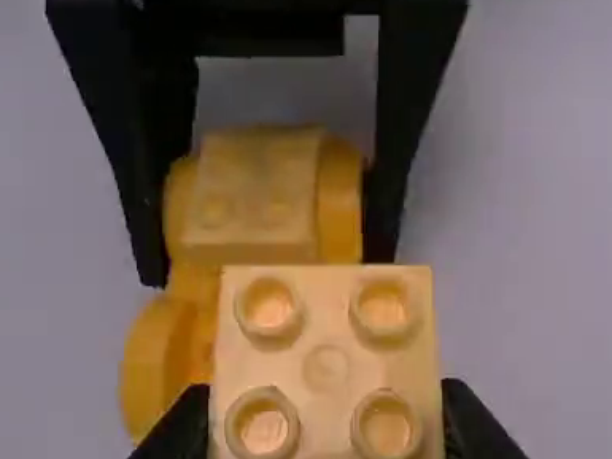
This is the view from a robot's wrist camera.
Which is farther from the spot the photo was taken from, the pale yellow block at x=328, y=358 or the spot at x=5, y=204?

The more distant is the spot at x=5, y=204.

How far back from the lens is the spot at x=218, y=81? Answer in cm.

About 24.0 cm from the camera.

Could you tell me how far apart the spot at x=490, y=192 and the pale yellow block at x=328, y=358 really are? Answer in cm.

Straight line: 12.6 cm.

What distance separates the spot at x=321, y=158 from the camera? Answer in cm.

It's about 16.4 cm away.

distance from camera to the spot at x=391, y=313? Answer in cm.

It's about 9.4 cm away.

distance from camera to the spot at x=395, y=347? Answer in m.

I'd say 0.090 m.

